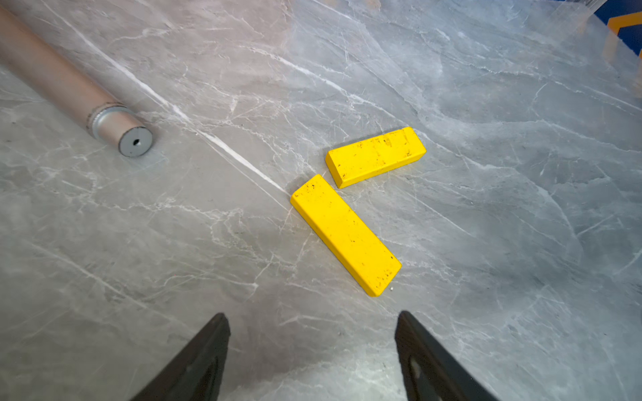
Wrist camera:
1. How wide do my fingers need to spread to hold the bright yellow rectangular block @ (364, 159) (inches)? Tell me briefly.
Something like 1.2 in.
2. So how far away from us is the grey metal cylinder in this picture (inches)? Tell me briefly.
Depth: 6.1 in.
